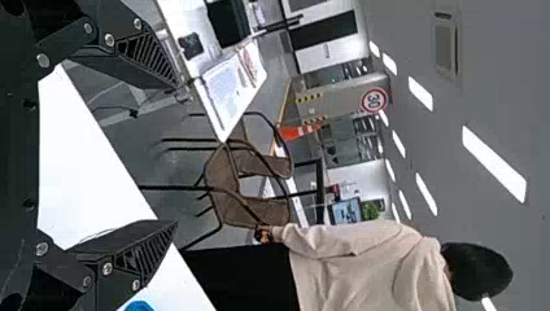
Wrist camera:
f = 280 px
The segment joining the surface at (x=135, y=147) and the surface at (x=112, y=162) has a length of 1.3 m.
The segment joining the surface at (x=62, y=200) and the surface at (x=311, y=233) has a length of 0.9 m.
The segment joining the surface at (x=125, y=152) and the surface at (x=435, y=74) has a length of 4.4 m.
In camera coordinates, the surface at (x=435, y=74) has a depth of 4.3 m.
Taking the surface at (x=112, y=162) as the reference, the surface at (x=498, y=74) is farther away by 2.2 m.
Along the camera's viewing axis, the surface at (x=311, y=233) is 1.1 m out.
